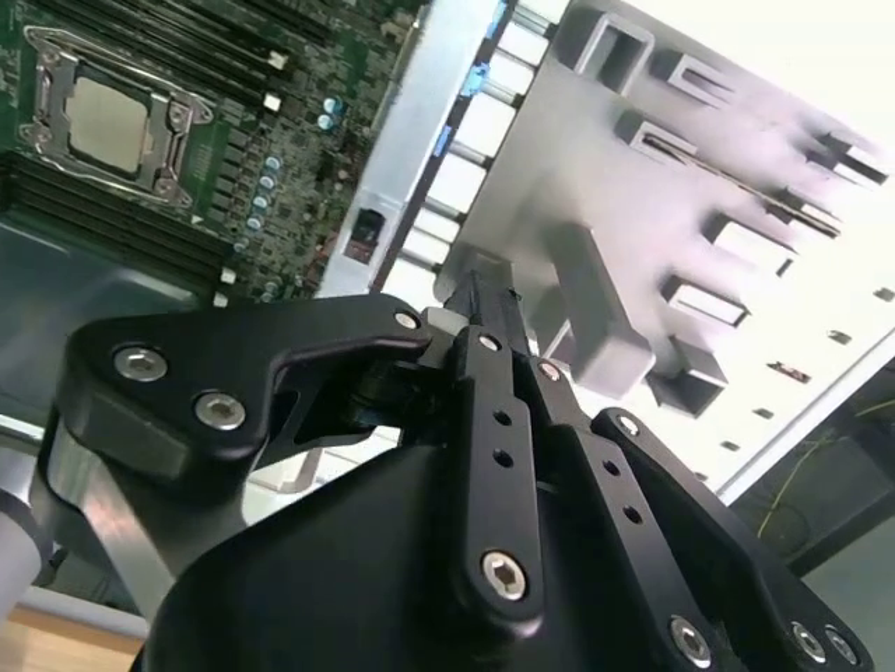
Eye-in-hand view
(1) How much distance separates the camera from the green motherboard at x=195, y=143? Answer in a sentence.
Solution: The depth of the green motherboard at x=195, y=143 is 32.2 cm.
